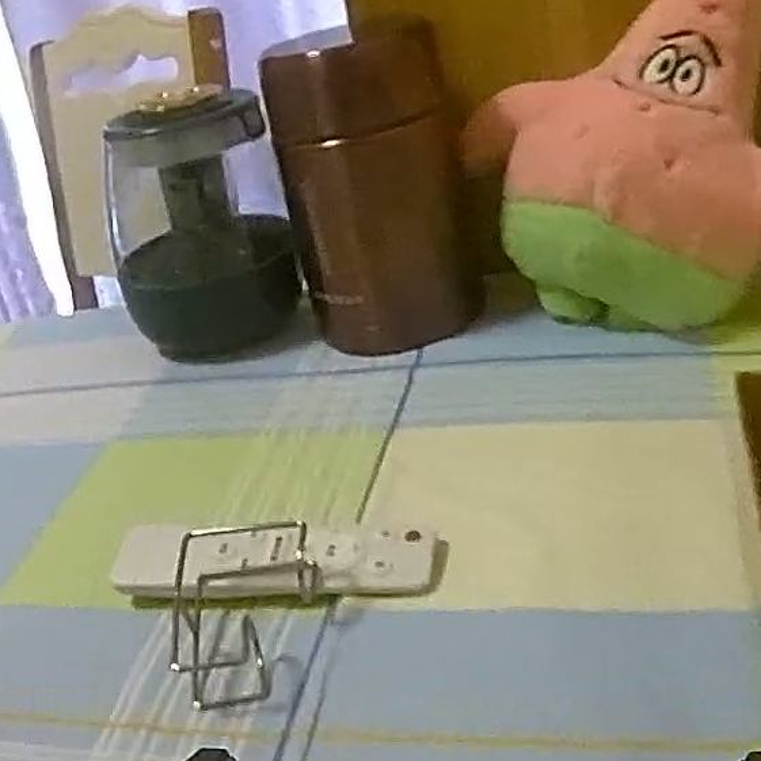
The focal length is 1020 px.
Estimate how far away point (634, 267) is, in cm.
53.8
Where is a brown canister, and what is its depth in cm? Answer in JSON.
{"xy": [357, 115], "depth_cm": 54.0}
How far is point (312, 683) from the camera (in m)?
0.385
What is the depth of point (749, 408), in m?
0.405
